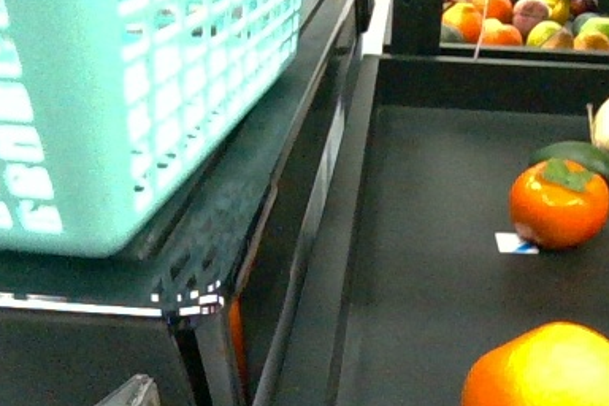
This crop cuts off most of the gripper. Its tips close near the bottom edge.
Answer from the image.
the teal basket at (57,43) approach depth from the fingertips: 9cm.
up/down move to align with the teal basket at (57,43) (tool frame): Up: 4cm.
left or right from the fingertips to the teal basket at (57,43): Left.
